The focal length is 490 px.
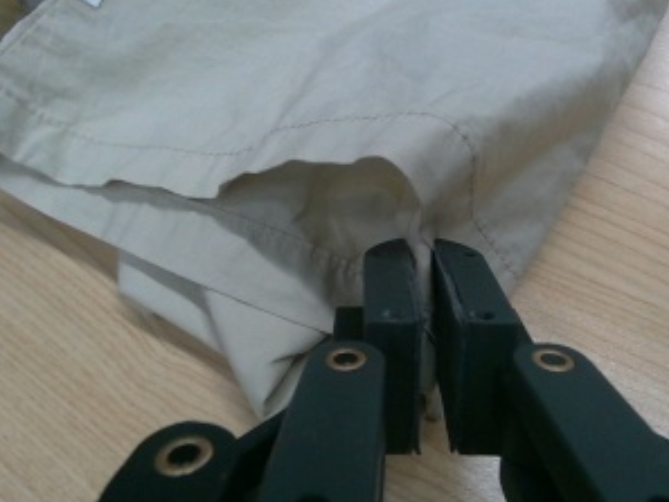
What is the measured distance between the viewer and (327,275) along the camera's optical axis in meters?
0.107

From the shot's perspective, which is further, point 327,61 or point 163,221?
point 327,61

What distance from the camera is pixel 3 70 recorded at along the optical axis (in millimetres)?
135

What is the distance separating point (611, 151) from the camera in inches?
5.75

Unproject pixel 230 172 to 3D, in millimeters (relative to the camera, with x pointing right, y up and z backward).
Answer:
(-24, 19, -118)

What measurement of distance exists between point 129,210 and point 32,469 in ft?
0.199

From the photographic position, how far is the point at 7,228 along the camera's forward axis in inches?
5.91

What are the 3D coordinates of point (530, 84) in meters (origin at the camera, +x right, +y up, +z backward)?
(0.043, 0.037, -0.105)

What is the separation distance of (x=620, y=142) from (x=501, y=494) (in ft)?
0.372

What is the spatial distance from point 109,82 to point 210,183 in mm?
64

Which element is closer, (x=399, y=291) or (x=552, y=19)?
(x=399, y=291)

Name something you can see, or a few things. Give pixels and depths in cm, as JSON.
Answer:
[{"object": "garment", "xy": [307, 86], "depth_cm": 13.9}]

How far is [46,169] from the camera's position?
0.133 metres

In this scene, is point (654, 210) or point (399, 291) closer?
point (399, 291)

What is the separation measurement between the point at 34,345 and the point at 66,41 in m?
0.089

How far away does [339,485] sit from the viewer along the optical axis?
49 millimetres

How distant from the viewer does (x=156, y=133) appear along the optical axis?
0.140 m

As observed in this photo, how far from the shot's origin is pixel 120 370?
122 millimetres
